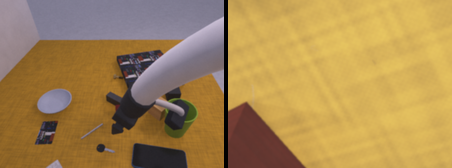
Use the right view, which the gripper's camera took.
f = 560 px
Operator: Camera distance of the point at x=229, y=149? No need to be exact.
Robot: ~19 cm
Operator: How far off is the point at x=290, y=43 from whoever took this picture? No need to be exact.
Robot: ~20 cm
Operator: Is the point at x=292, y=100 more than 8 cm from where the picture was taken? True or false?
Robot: true
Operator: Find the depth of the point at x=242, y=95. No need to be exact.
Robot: ~21 cm
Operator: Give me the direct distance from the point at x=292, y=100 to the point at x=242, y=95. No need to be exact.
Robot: ~2 cm
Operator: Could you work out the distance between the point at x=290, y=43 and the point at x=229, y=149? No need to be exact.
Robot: ~4 cm
